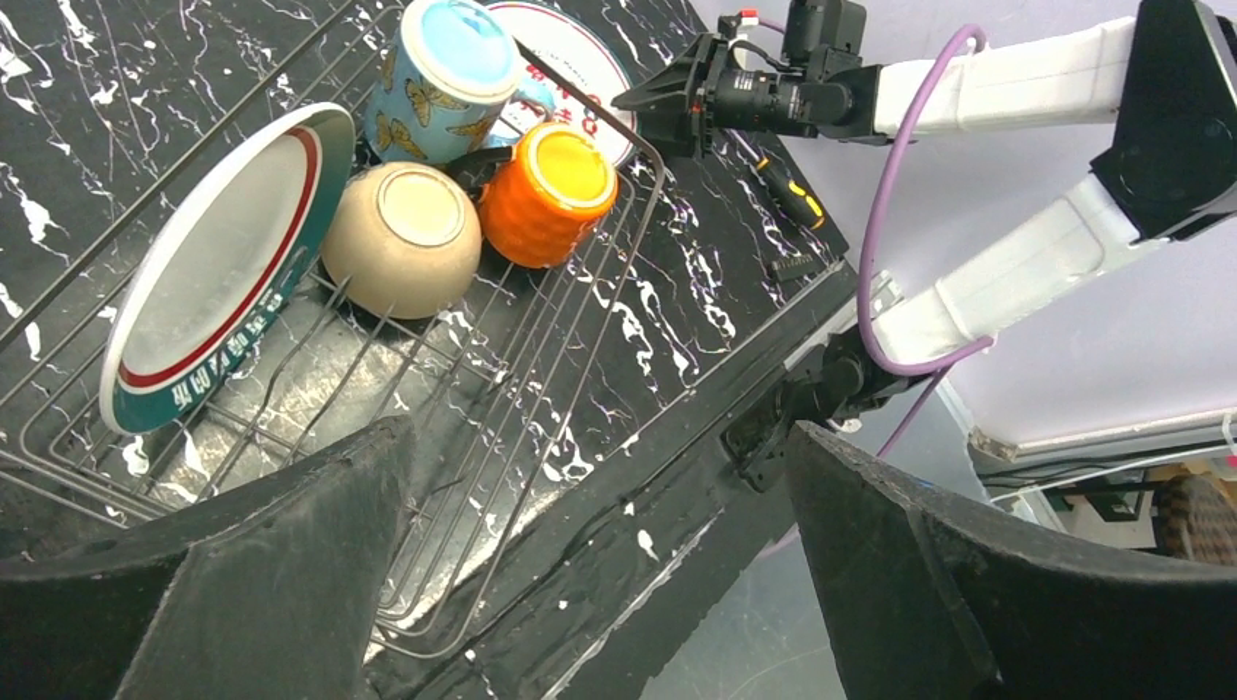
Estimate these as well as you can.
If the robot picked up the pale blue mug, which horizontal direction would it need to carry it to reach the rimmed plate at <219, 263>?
Left

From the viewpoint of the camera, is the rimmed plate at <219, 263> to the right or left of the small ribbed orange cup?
Left

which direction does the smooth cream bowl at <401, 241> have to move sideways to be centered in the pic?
Right

